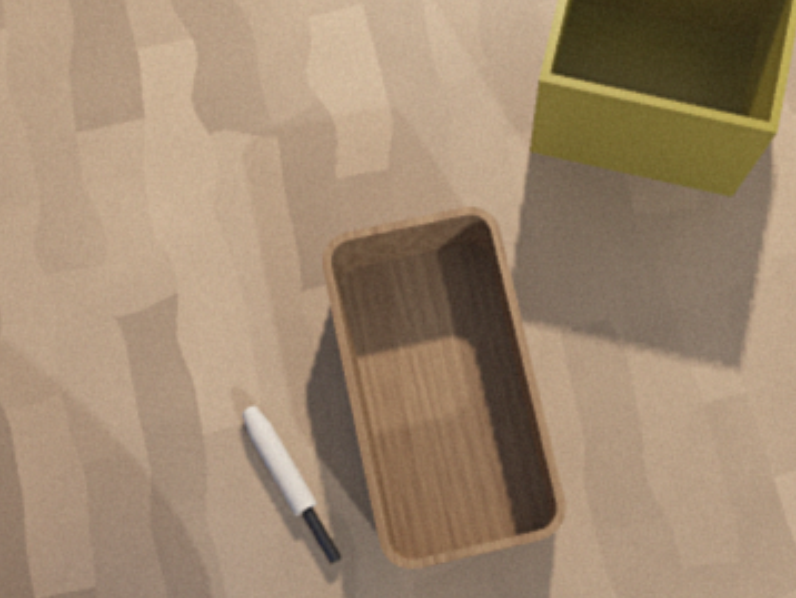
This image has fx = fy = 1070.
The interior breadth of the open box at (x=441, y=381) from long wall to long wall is 1.9 inches.
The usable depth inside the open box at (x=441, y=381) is 1.1 inches.
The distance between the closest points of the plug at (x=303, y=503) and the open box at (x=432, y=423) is 0.5 inches.
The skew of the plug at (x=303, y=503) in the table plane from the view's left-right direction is 59°.
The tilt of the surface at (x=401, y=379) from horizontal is 0°.
